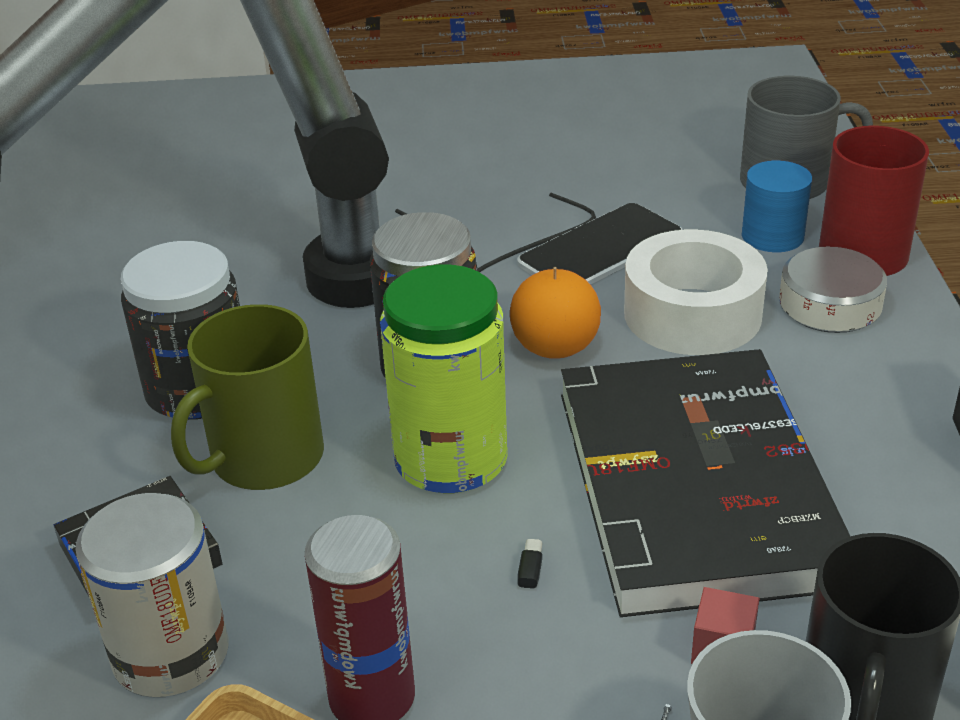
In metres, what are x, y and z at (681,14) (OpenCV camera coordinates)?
(0.590, -1.011, 3.894)

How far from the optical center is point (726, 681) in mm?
738

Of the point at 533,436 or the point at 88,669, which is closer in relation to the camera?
the point at 88,669

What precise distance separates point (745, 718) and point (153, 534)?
0.36 metres

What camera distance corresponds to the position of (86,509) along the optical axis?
3.151 ft

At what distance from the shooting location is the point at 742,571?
0.85 m

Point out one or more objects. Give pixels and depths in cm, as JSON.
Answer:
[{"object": "plug", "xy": [530, 564], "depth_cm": 88.7}]

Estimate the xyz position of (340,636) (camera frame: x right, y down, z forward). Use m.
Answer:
(-0.078, 0.155, 0.744)

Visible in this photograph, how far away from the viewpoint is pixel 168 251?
39.94 inches

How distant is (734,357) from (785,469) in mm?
131

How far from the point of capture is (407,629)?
0.77 metres

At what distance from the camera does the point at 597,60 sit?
1.53 meters

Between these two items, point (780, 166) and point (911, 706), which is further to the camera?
point (780, 166)

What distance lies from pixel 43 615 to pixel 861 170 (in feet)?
2.37

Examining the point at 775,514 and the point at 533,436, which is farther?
the point at 533,436

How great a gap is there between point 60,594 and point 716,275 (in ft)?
1.93

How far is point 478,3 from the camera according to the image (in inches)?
158.05

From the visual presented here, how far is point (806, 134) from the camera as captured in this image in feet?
4.01
